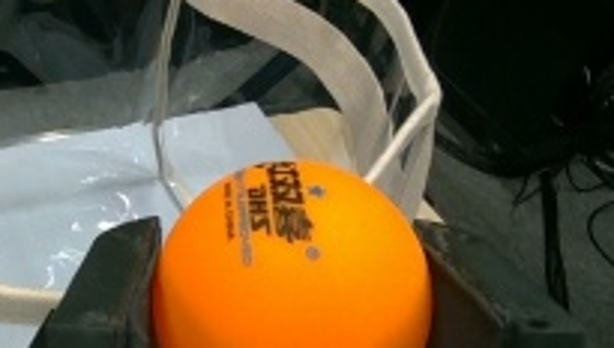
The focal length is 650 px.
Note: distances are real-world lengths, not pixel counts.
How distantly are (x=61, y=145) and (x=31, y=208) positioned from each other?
0.06 meters

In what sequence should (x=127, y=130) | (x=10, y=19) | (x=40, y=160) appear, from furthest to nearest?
(x=127, y=130)
(x=40, y=160)
(x=10, y=19)

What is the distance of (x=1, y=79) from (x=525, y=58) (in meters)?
1.40

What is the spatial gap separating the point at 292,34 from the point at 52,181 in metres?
0.20

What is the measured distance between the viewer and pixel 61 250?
0.39 meters

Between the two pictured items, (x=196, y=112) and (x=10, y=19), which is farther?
(x=196, y=112)

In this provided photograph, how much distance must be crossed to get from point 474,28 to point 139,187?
1.26 metres

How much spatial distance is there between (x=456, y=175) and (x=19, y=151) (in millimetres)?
1352

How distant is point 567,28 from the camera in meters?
1.50

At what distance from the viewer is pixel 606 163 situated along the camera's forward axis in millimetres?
1851

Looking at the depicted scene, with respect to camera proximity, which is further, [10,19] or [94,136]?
[94,136]

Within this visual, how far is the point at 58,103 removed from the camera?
41.2 cm

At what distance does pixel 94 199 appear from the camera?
1.410ft

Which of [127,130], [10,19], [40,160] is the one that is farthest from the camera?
[127,130]

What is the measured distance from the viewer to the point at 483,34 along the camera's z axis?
1562mm

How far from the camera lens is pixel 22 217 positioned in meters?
0.40

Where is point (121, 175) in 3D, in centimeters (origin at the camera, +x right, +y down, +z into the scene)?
(-13.2, 0.1, 45.1)

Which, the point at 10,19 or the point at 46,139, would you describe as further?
the point at 46,139

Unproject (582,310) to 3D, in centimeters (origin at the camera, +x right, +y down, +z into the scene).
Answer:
(57.9, 29.2, 143.0)

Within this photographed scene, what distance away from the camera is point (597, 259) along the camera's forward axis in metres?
1.56

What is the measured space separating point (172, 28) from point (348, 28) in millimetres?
109

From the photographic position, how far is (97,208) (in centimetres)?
42.4

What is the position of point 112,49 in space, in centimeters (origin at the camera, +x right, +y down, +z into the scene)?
(-11.6, -7.4, 38.5)
